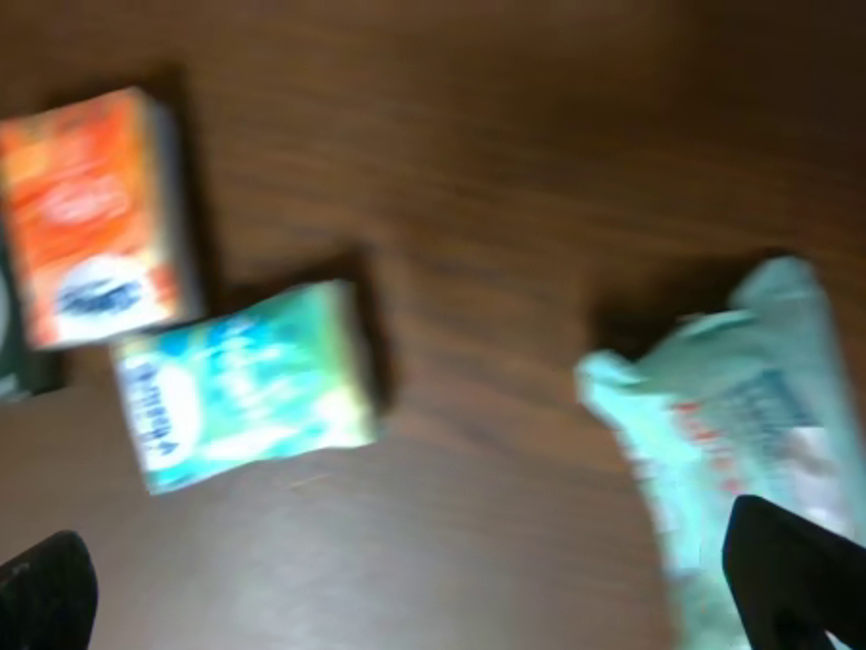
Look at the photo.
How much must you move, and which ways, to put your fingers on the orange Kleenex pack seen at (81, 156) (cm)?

left: 9.6 cm, up: 4.4 cm, forward: 12.5 cm

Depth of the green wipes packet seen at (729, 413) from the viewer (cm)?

16.6 cm

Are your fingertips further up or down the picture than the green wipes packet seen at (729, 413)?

down

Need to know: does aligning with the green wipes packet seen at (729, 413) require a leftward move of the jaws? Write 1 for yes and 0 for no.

0

